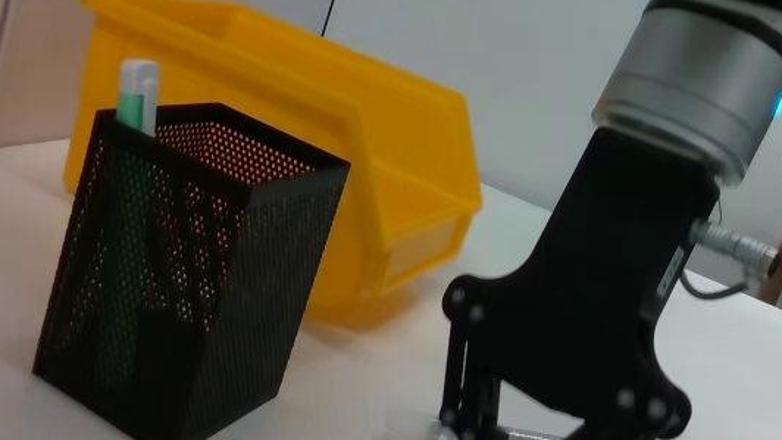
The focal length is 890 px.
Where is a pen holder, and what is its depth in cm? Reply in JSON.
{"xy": [202, 221], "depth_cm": 31.5}
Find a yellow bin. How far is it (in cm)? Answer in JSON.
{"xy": [402, 130], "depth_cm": 56.7}
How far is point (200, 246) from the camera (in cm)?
31.7
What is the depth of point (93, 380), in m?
0.339
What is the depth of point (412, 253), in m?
0.487
